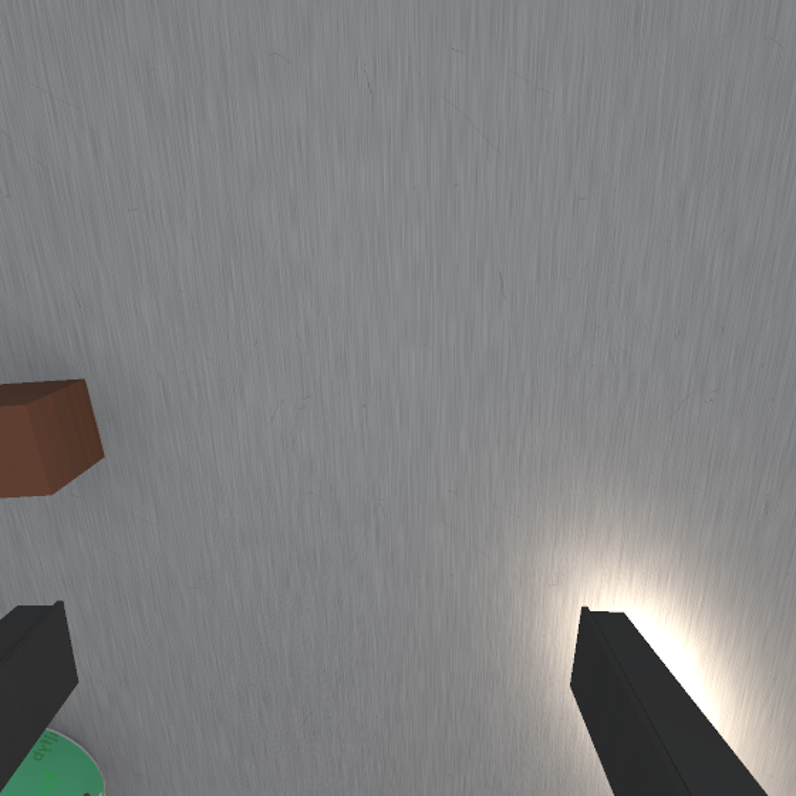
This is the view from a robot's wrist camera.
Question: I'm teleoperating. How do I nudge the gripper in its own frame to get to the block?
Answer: 105 millimeters left, 4 millimeters up and 92 millimeters forward

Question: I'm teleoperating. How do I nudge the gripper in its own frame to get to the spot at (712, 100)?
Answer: 115 millimeters right, 111 millimeters up and 112 millimeters forward

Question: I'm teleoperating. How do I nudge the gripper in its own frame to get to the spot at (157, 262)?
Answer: 72 millimeters left, 60 millimeters up and 118 millimeters forward

